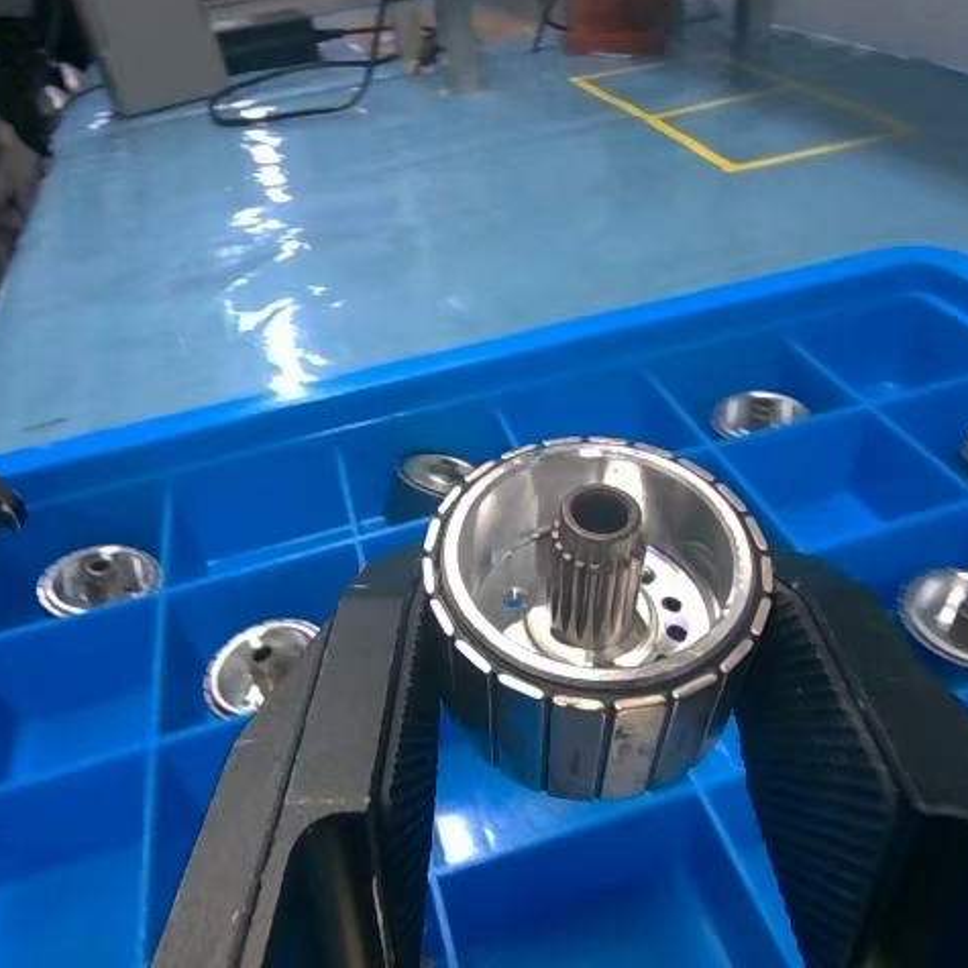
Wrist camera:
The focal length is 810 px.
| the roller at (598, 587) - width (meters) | 0.03 |
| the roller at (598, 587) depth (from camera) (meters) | 0.08 |
